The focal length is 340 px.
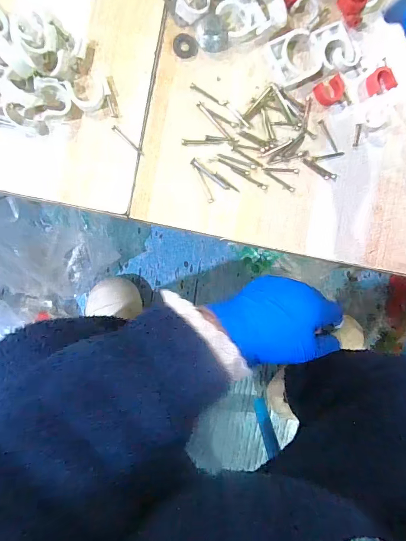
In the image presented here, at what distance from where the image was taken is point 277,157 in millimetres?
294

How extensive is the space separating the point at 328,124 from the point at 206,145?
11.3 cm

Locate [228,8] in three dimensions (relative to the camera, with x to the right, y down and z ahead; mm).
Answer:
(21, -216, 280)

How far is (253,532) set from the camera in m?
0.229

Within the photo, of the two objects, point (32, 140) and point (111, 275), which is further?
point (111, 275)

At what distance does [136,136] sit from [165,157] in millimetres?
28

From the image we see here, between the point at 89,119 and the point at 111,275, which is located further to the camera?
the point at 111,275

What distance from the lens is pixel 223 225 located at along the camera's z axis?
0.939 feet

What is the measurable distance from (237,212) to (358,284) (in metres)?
0.604

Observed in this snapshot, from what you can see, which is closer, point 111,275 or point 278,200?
point 278,200

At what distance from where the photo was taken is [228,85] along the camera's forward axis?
286 mm

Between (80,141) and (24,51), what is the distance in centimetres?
6.7

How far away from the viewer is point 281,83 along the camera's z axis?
286 millimetres

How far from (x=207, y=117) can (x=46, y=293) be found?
1.794 feet

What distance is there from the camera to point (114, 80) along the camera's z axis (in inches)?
10.69

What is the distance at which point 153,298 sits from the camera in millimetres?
727

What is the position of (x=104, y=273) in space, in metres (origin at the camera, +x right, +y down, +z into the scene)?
(-0.206, 0.007, 0.714)

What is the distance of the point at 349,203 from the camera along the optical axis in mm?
305

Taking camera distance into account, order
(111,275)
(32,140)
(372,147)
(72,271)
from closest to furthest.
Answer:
(32,140) < (372,147) < (72,271) < (111,275)

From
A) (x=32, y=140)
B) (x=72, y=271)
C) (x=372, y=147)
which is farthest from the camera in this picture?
(x=72, y=271)

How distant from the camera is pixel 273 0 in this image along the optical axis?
28.3 centimetres

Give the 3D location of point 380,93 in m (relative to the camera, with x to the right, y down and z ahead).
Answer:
(0.161, -0.161, 0.309)

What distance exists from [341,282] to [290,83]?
0.591m
